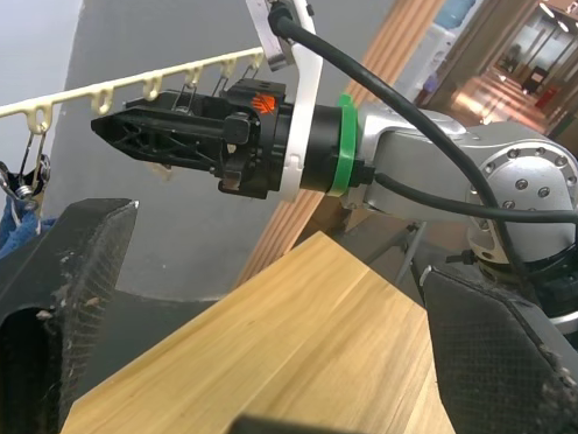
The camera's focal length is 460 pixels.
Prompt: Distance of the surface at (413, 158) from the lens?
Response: In camera coordinates, the surface at (413, 158) has a depth of 0.239 meters.

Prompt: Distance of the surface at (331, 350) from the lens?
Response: In camera coordinates, the surface at (331, 350) has a depth of 0.528 meters.

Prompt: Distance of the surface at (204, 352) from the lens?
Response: In camera coordinates, the surface at (204, 352) has a depth of 0.481 meters.

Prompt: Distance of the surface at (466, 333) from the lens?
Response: In camera coordinates, the surface at (466, 333) has a depth of 0.087 meters.

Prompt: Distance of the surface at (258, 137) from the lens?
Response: In camera coordinates, the surface at (258, 137) has a depth of 0.232 meters.

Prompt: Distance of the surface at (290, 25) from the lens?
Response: In camera coordinates, the surface at (290, 25) has a depth of 0.195 meters.

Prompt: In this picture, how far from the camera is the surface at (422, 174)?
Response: By my estimate, the surface at (422, 174) is 0.242 meters from the camera.

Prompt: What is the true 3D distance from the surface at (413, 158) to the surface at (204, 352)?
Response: A straight line from the surface at (413, 158) to the surface at (204, 352) would be 0.336 meters long.

